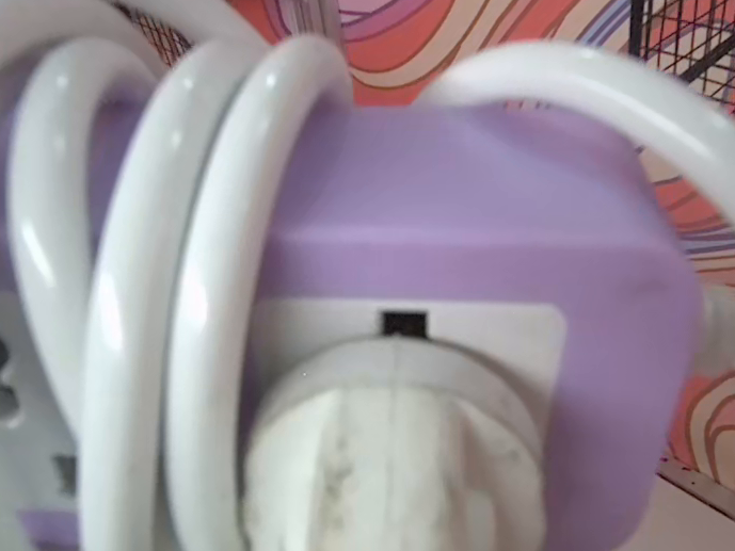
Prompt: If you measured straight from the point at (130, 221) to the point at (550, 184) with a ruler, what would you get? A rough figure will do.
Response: Roughly 5 cm

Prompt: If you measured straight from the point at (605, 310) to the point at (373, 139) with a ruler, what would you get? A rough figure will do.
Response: Roughly 3 cm

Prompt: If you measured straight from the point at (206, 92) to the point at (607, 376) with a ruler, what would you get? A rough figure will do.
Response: Roughly 5 cm

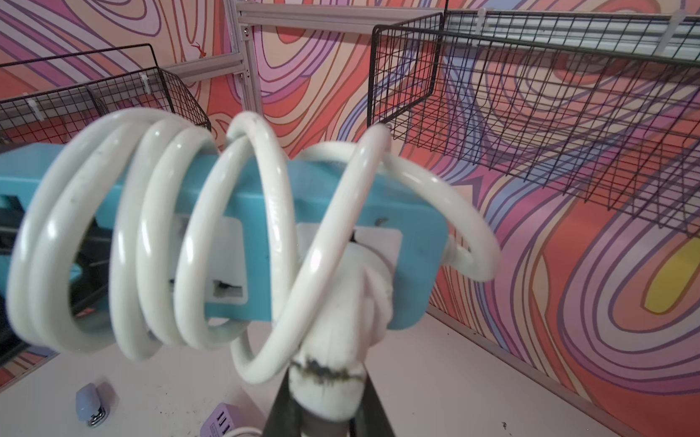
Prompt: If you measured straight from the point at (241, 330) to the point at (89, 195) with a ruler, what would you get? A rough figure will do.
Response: Roughly 6 cm

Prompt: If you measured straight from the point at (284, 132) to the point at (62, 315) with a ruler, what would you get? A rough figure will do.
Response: Roughly 63 cm

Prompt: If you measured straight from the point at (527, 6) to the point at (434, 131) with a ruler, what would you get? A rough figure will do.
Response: Roughly 17 cm

